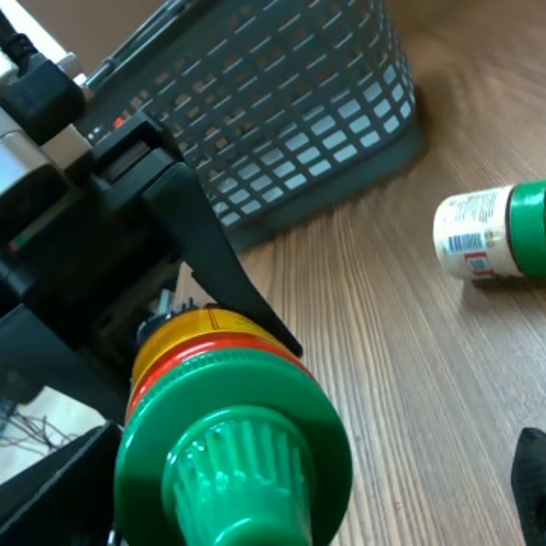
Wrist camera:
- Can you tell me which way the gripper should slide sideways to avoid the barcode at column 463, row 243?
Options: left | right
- left
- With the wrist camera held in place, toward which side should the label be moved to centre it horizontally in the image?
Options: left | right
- left
